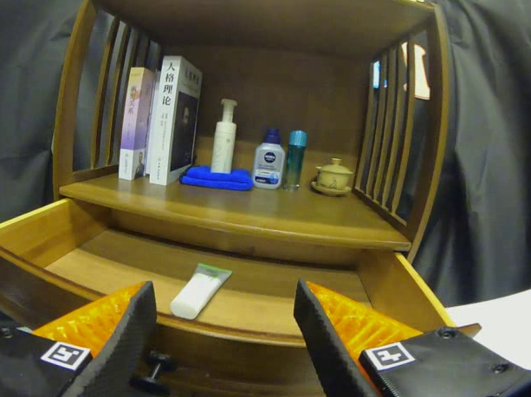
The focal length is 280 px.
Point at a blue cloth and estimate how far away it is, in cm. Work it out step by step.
Location: (235, 182)
Endpoints: (183, 175), (250, 180)
Size in the image = √((250 - 183)² + (180 - 175)²) = 67 px
Physical size ≈ 12.9 cm
Depth = focal length · physical size / size in the image = 280 · 12.9 / 67 = 53.9 cm
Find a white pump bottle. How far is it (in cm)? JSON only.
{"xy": [227, 130], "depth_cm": 58.2}
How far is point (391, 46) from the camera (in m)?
0.44
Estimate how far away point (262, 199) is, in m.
0.48
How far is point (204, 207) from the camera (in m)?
0.41
